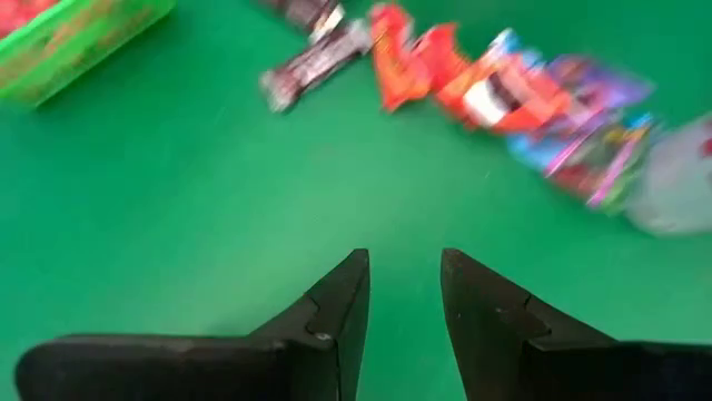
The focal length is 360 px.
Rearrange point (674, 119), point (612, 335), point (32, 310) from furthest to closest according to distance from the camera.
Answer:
point (674, 119)
point (612, 335)
point (32, 310)

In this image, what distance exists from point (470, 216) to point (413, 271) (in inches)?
2.19

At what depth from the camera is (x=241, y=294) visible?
22.8cm

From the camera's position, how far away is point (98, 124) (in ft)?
0.806

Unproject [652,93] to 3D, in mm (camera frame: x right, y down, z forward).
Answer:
(234, -89, 284)

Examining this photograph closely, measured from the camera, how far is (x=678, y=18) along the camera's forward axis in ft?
0.987

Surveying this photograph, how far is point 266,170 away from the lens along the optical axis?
24.7 cm

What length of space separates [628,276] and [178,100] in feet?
1.113

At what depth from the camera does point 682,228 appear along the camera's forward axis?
0.225m

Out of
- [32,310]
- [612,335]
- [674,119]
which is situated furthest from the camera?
[674,119]

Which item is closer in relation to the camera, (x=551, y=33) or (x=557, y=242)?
(x=557, y=242)

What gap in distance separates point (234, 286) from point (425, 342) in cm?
12.7

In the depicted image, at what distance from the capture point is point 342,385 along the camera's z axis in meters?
0.064

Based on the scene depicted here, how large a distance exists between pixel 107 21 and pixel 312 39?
13.4cm

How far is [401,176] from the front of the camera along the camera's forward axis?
0.253m

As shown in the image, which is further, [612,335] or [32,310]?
[612,335]

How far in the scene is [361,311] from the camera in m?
0.084

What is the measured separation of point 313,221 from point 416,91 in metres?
0.114

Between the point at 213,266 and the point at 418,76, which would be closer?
the point at 213,266

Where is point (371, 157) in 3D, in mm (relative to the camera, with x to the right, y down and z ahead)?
(8, -33, 255)

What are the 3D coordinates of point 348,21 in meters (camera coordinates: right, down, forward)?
(-0.008, -0.142, 0.279)

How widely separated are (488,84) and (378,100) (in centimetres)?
7.8

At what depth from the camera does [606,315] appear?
9.52 inches
